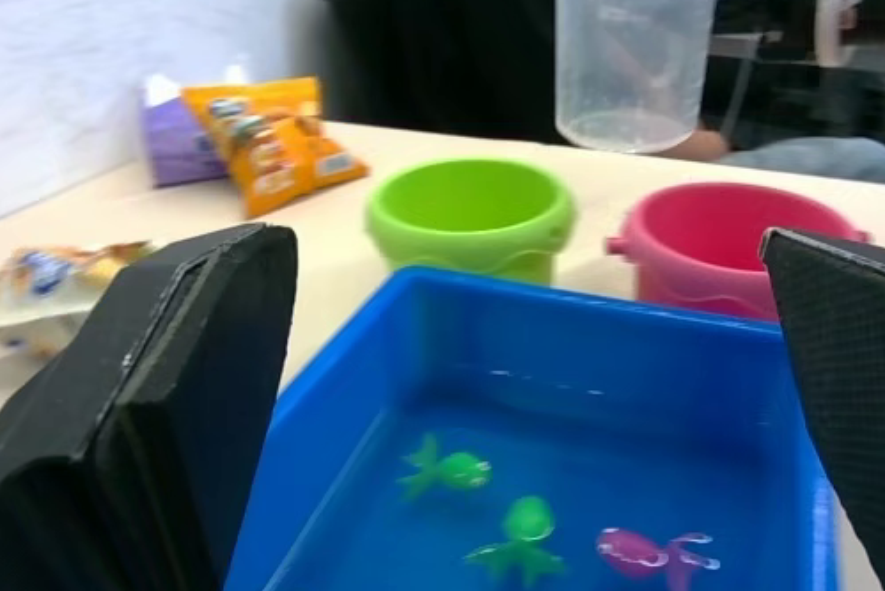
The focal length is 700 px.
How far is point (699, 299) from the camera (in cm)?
31.8
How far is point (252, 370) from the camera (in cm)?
7.8
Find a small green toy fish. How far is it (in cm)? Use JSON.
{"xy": [531, 524], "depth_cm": 26.9}
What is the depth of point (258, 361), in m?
0.079
